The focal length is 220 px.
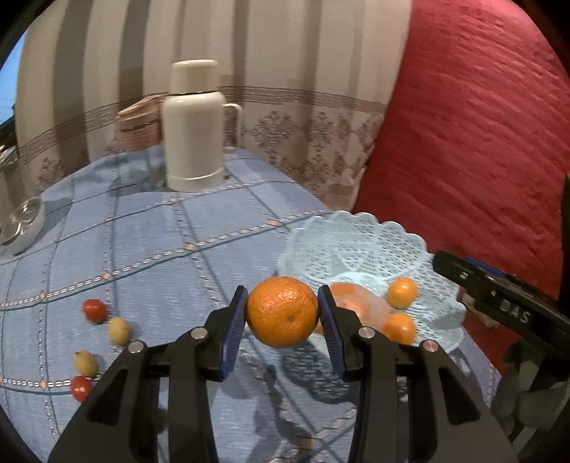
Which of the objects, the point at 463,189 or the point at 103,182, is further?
the point at 463,189

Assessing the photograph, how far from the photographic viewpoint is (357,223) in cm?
27.9

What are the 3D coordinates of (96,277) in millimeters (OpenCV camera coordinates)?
(-241, 55, 204)

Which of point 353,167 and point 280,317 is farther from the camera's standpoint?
point 353,167

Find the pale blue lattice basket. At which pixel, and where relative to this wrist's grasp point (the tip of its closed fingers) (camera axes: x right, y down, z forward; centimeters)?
(360, 242), offset (10.5, -2.5, 15.2)

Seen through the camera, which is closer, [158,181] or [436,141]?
[158,181]

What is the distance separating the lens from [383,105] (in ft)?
2.73

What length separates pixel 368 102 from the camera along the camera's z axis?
0.76 m

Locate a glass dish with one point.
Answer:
[21, 224]

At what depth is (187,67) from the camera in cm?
25.2

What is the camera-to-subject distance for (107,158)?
361 millimetres

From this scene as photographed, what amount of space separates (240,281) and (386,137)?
1.02m

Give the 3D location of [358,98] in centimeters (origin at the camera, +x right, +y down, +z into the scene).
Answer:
(30.7, -54.8, 72.1)

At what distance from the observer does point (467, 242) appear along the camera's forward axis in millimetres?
661

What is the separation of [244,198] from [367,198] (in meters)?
0.86

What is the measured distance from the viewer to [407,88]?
74.7 centimetres

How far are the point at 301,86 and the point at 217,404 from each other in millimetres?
796

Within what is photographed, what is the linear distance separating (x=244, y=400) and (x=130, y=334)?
127 mm

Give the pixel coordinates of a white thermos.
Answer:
[194,124]

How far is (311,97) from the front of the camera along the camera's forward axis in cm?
62.6

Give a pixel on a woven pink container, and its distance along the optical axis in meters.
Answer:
[139,124], 0.277 meters
